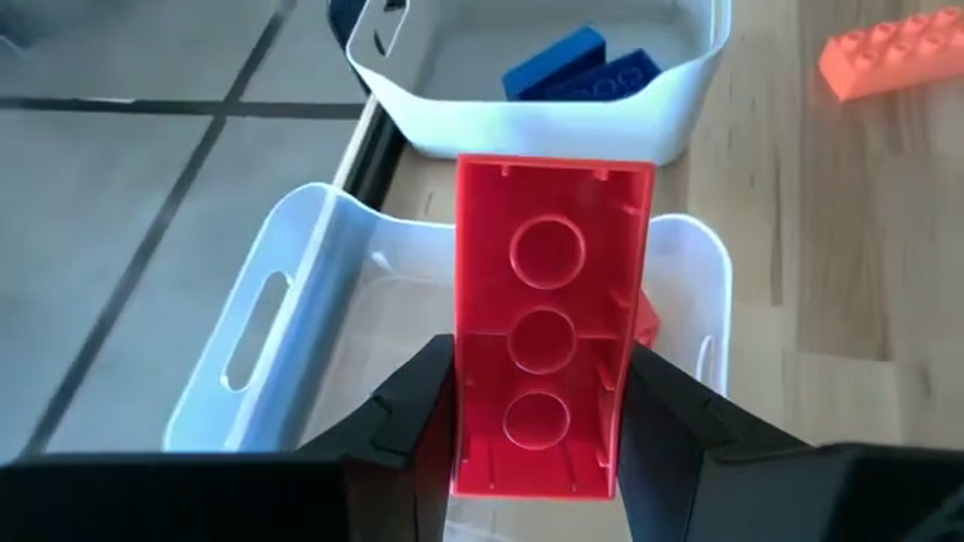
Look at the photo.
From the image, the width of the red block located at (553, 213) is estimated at 0.03 metres.
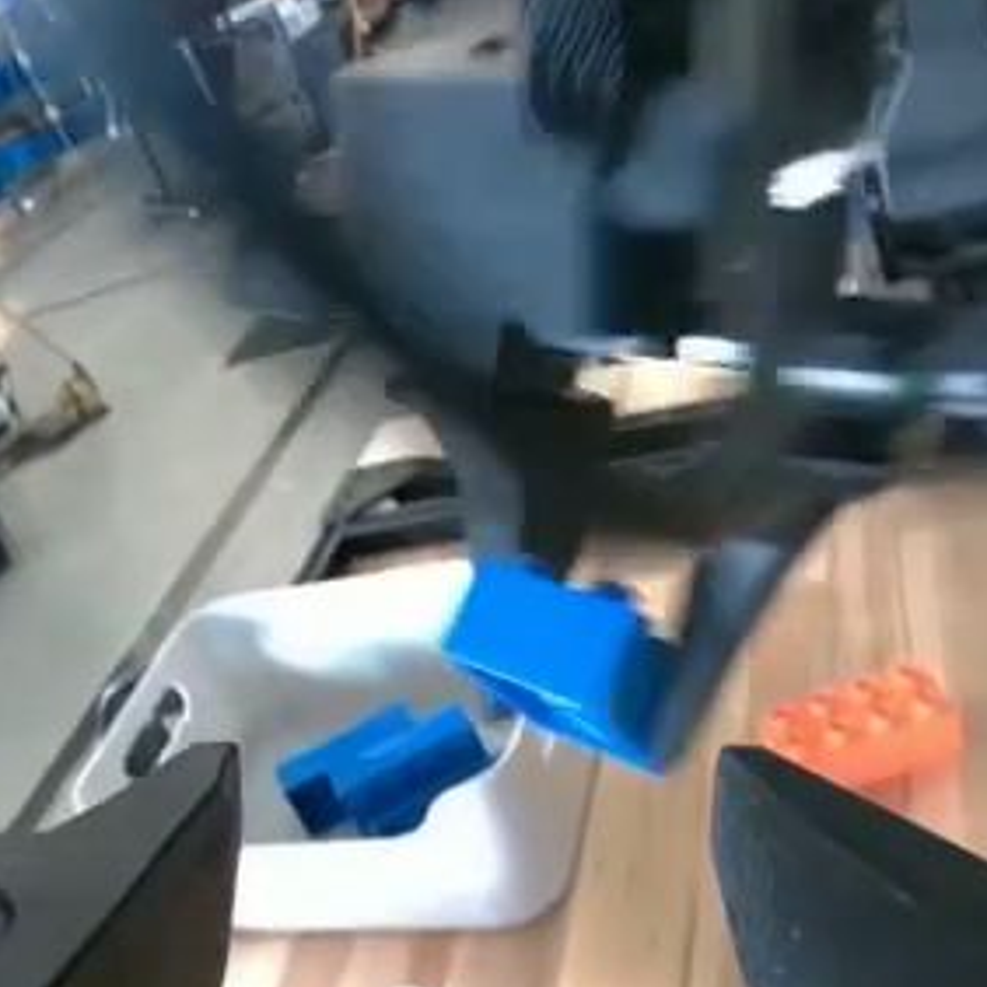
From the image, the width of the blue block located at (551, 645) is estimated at 0.04 metres.
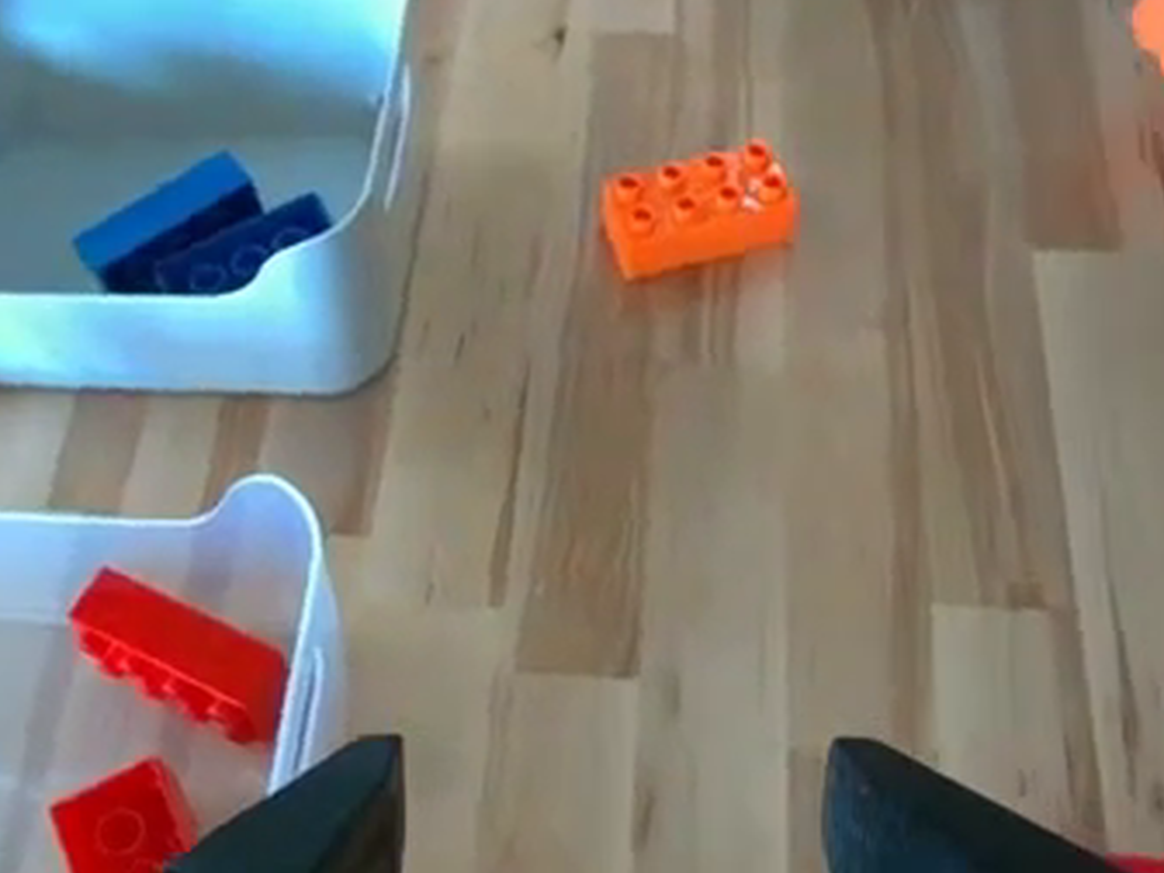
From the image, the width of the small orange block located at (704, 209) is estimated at 0.04 metres.
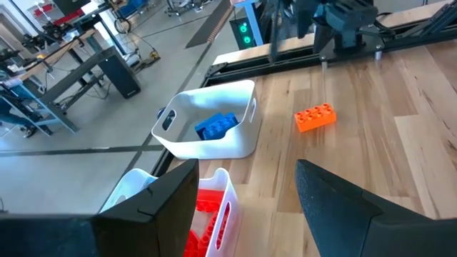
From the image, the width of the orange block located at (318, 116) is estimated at 0.04 metres.
